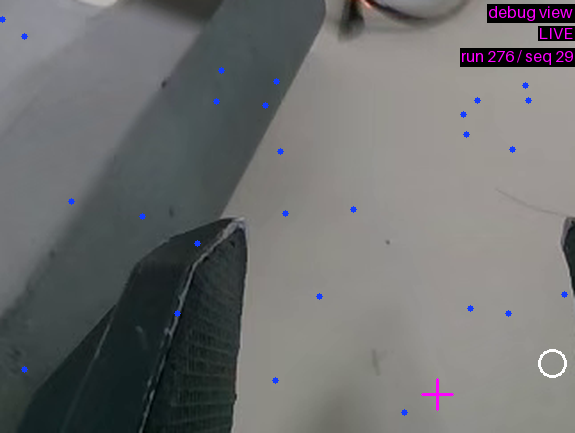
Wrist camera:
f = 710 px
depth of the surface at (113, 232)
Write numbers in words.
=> One hundred twenty-nine millimetres.
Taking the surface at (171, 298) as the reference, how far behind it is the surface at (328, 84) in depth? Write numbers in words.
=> One hundred fifteen millimetres.
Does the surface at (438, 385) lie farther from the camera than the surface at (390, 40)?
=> No.
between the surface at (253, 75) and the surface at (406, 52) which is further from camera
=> The surface at (406, 52).
